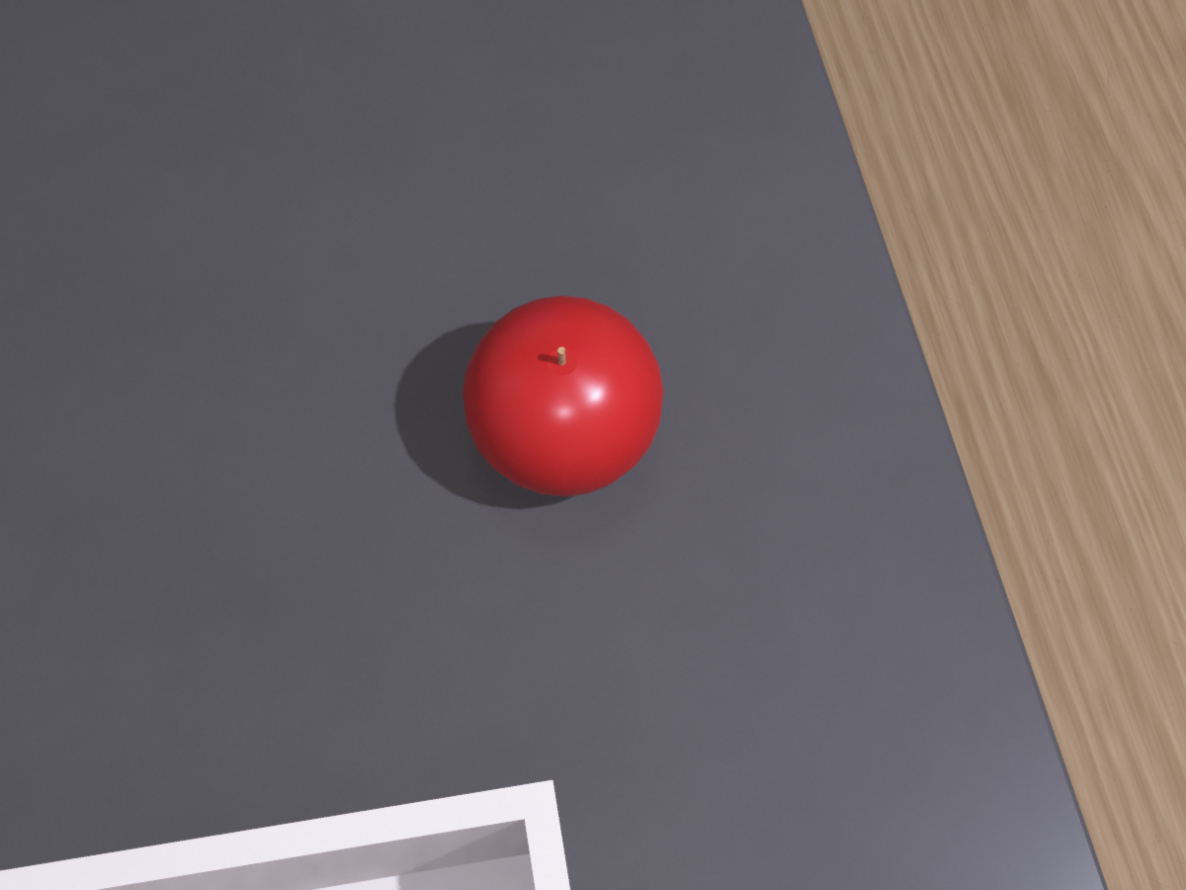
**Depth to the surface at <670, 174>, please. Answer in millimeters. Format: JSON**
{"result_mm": 767}

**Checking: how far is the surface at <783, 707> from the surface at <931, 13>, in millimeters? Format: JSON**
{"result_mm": 1014}

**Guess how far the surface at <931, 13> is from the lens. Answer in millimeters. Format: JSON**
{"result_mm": 1595}

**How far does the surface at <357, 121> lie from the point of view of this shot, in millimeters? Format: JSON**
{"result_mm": 774}

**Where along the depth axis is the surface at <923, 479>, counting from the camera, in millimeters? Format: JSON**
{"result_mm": 727}

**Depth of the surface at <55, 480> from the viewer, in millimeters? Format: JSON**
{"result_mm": 726}

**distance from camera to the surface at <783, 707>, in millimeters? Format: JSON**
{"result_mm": 699}

